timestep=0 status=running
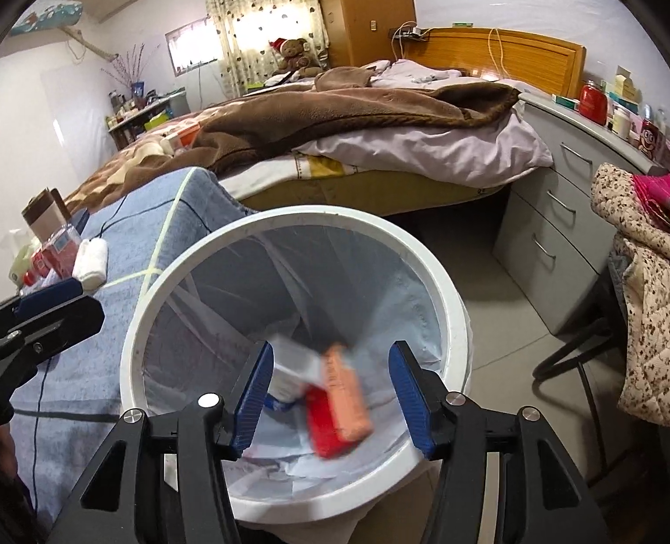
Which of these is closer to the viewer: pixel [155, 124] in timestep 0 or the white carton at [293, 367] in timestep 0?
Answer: the white carton at [293, 367] in timestep 0
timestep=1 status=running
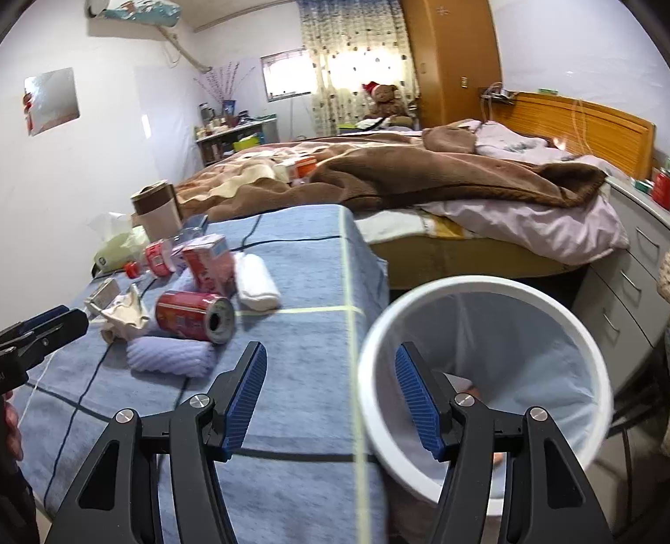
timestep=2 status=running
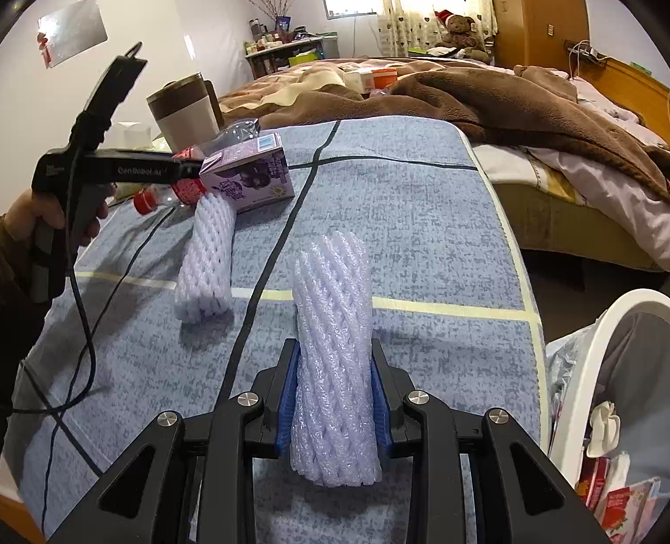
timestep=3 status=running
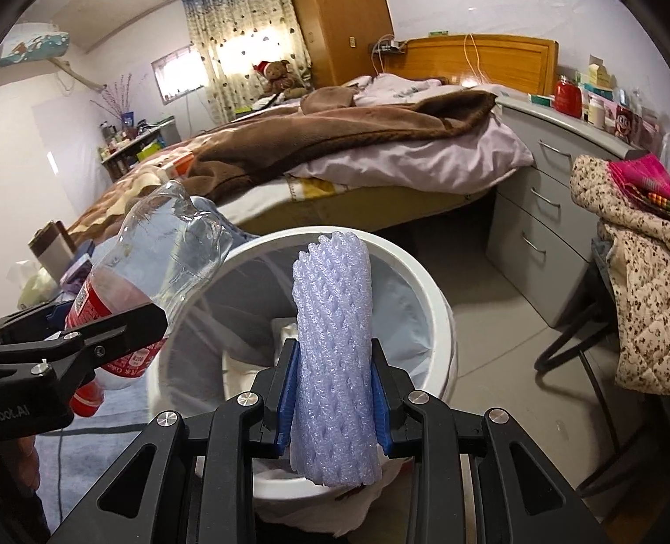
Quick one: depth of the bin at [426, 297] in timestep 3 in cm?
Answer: Looks like 18.4 centimeters.
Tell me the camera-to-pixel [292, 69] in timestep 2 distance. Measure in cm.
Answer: It's 119.2 centimeters away.
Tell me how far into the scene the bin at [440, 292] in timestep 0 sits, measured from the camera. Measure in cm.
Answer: Roughly 15.9 centimeters from the viewpoint.
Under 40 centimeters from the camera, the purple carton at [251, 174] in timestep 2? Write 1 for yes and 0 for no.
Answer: 1
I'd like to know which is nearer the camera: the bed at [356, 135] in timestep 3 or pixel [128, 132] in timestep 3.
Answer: the bed at [356, 135] in timestep 3
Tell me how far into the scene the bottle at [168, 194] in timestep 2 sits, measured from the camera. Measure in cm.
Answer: Looks like 24.9 centimeters.
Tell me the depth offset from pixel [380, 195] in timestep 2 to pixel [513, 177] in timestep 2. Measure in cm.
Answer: Pixel [513, 177] in timestep 2 is 19.7 centimeters farther back.
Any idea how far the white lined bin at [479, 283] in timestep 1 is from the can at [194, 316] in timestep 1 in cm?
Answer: That's roughly 29.5 centimeters.
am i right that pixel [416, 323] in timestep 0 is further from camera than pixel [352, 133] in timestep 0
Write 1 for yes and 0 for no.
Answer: 0
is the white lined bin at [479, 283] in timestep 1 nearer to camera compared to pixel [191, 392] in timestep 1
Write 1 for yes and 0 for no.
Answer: 0
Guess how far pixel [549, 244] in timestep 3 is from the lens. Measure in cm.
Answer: It's 55.5 centimeters away.
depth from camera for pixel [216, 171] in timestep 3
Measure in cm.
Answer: Estimated at 65.8 centimeters.
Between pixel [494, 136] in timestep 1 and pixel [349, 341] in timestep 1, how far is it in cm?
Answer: Approximately 156.1 centimeters.
